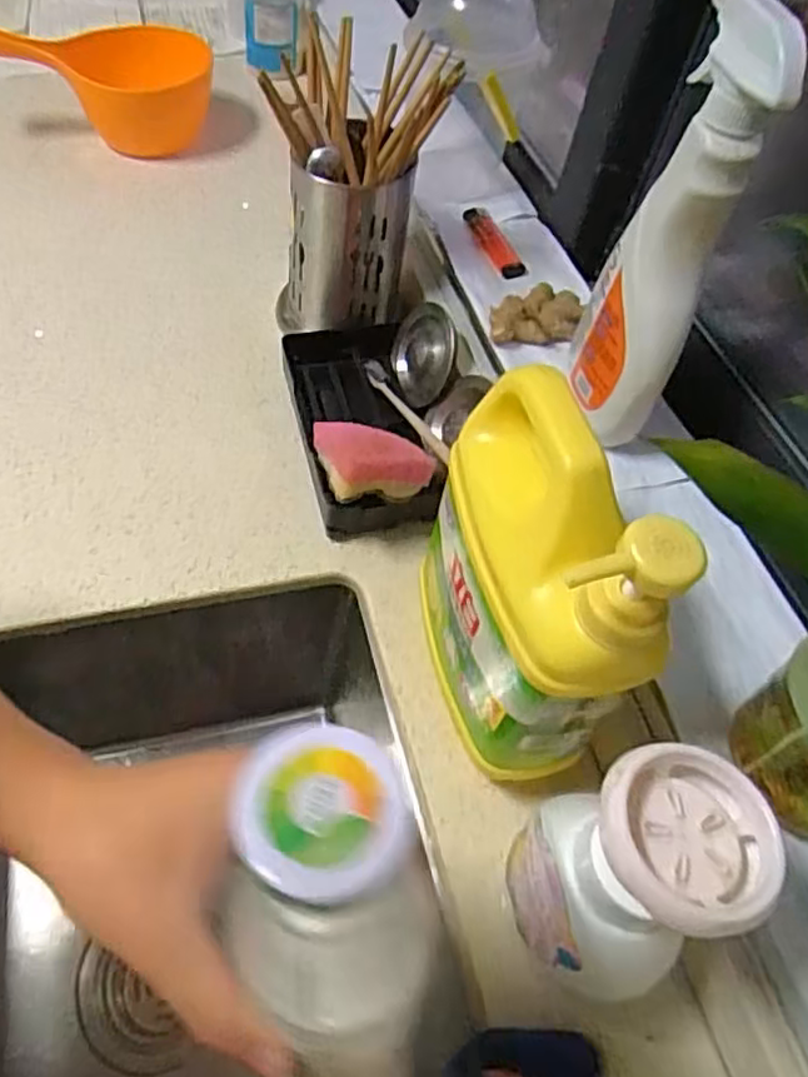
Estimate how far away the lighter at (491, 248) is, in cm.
65.9
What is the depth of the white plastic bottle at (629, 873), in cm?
35.4
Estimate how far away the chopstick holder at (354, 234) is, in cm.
66.4
